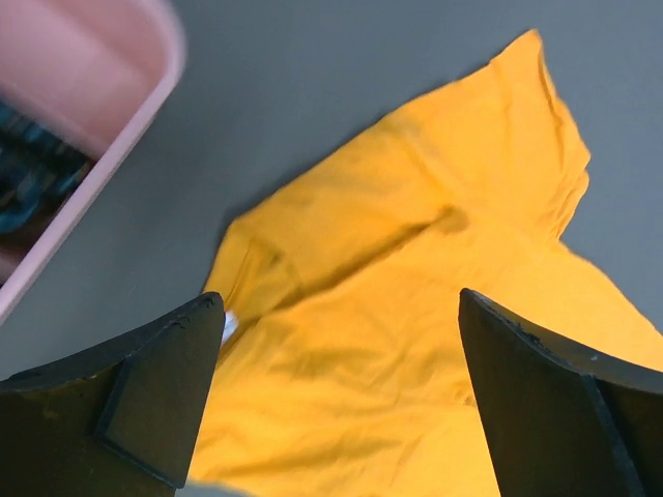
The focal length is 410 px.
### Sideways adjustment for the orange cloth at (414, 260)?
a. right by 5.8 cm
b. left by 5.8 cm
a. right by 5.8 cm

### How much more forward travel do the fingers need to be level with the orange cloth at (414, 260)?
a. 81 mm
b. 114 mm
b. 114 mm

